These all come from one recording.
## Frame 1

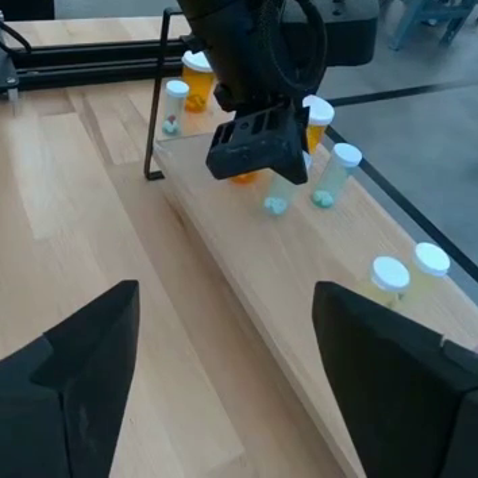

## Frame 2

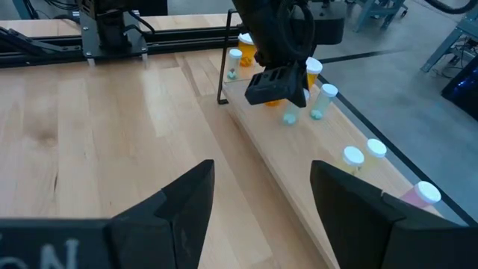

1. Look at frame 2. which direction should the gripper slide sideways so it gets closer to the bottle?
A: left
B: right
B
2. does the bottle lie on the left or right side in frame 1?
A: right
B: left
A
